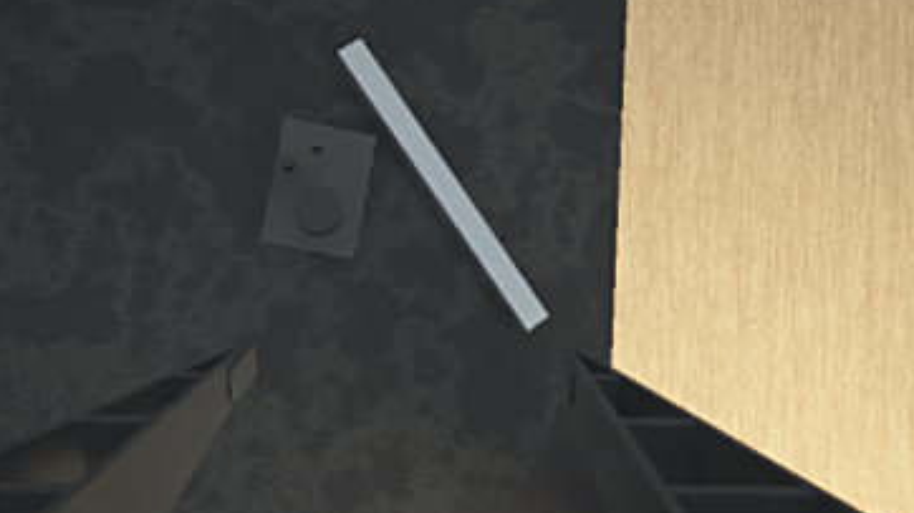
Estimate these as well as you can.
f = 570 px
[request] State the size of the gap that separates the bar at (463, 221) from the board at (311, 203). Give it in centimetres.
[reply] 0.8
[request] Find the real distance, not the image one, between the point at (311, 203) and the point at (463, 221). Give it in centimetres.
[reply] 10.5
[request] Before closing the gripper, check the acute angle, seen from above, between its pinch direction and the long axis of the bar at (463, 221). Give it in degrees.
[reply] 55
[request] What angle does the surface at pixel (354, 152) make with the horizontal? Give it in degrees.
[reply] 0
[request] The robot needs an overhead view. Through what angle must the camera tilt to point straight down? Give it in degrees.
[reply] 12
